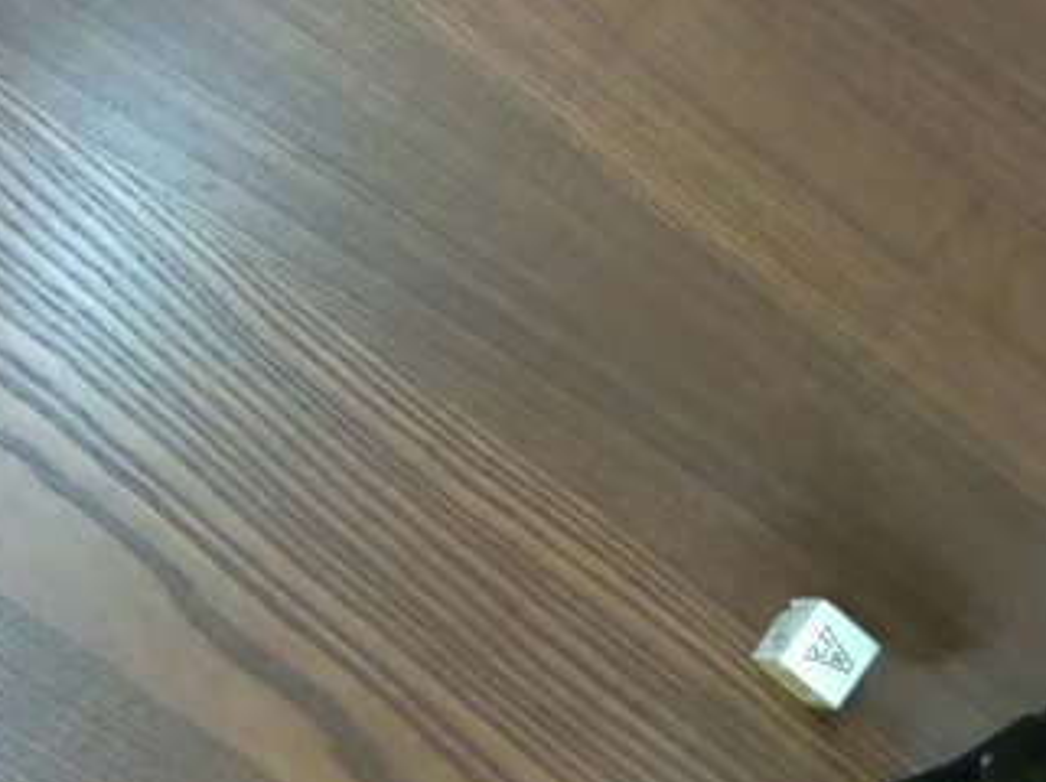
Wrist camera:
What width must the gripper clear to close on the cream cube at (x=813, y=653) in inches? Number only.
1.4
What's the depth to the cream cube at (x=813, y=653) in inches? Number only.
15.5
